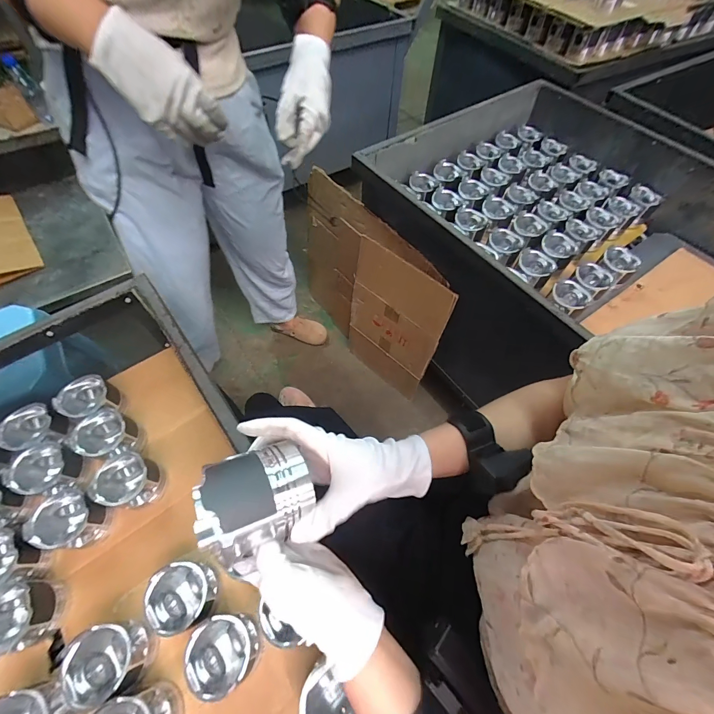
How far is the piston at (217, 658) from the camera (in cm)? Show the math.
Edge pixels: (218, 614), (218, 701)
Real size: about 12.0 cm
Apparent size = 701 - 614 = 87 px
Focal length: about 340 px
Depth = focal length * real size / apparent size = 340 * 12.0 / 87 = 46.9 cm
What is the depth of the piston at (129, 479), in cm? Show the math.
Edge pixels: (89, 484), (163, 484)
Real size: about 12.7 cm
Apparent size = 163 - 89 = 74 px
Depth = focal length * real size / apparent size = 340 * 12.7 / 74 = 58.4 cm
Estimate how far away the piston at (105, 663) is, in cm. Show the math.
Edge pixels: (63, 698), (144, 625)
Real size: about 14.7 cm
Apparent size = sqrt((144 - 63)^2 + (698 - 625)^2) = 109 px
Depth = focal length * real size / apparent size = 340 * 14.7 / 109 = 45.9 cm
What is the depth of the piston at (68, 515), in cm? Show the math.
Edge pixels: (23, 540), (86, 499)
Real size: about 12.1 cm
Apparent size = sqrt((86 - 23)^2 + (540 - 499)^2) = 75 px
Depth = focal length * real size / apparent size = 340 * 12.1 / 75 = 54.9 cm
